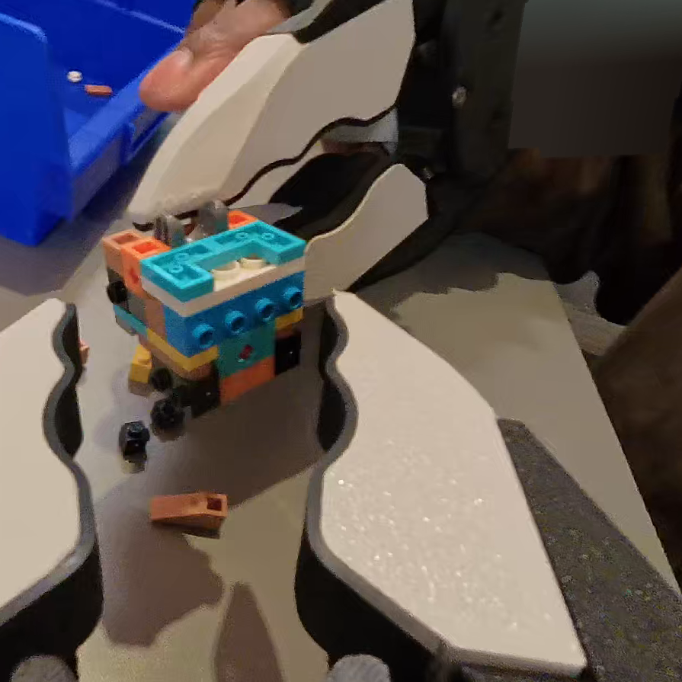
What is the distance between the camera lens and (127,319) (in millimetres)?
135

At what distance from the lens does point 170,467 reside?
214 millimetres

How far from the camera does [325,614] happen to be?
0.075 metres

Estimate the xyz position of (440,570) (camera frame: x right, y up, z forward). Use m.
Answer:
(0.010, -0.026, 0.074)

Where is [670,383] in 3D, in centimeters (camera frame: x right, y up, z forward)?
(14.5, -2.0, 32.5)

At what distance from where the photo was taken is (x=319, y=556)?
0.237ft

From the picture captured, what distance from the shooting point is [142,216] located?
0.139 meters

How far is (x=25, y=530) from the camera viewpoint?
67 mm

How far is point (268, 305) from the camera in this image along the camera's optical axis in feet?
0.428

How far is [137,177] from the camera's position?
33.6 centimetres

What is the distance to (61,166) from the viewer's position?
22.5cm
